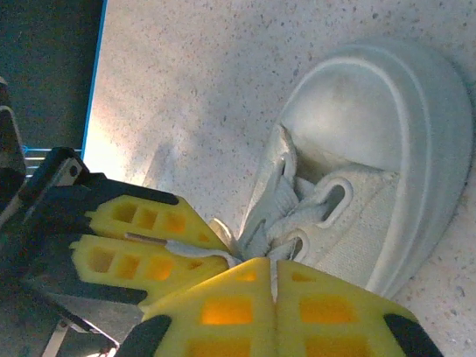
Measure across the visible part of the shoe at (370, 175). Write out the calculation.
Physical span ≈ 9.1 cm
Opposite edges: (278, 118), (447, 223)
Span in pixels = √((447 − 278)² + (223 − 118)²) = 199 px
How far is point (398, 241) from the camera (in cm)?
13.3
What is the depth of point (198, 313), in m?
0.066
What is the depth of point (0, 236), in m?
0.142
